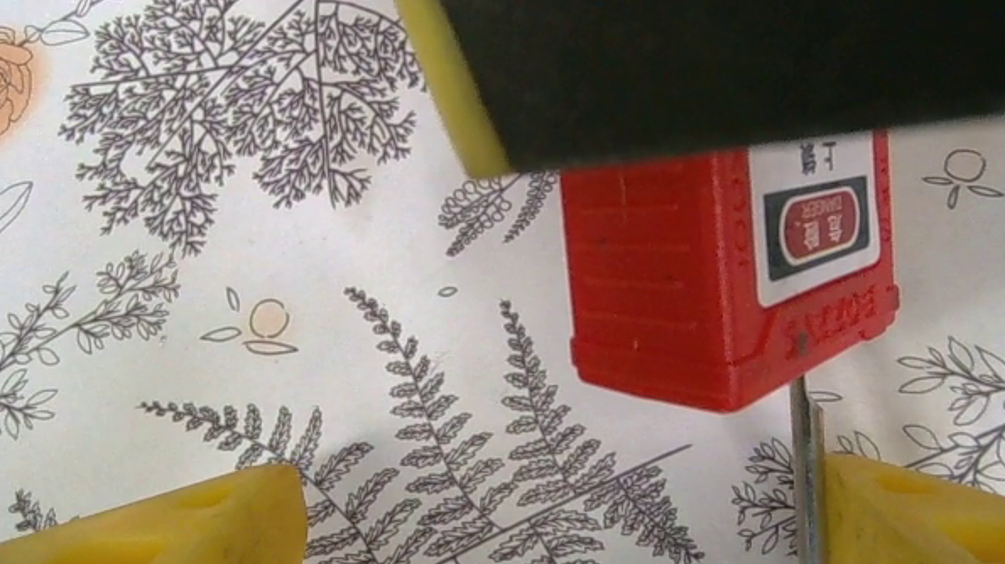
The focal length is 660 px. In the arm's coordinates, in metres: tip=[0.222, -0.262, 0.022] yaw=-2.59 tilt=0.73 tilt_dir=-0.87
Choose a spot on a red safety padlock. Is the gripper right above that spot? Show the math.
Red safety padlock: pixel (728, 271)
Going straight down, the gripper lands at: (555, 486)
Offset right in the image ~ 0.022 m
Offset up in the image ~ 0.023 m
Image right, in the arm's axes = (cos(yaw), sin(yaw)) = (cos(-2.59), sin(-2.59)) = (-0.852, -0.524)
Image up, in the arm's axes = (-sin(yaw), cos(yaw)) = (0.524, -0.852)
Move = offset right * image right + offset up * image up = 0.022 * (-0.852, -0.524) + 0.023 * (0.524, -0.852) = (-0.007, -0.031) m
Target = tip + move = (0.222, -0.262) + (-0.007, -0.031) = (0.215, -0.293) m
Distance to move = sqrt((-0.007)**2 + (-0.031)**2) = 0.032 m
Lined up (within 0.02 m)? 0.032 >= 0.02, so no
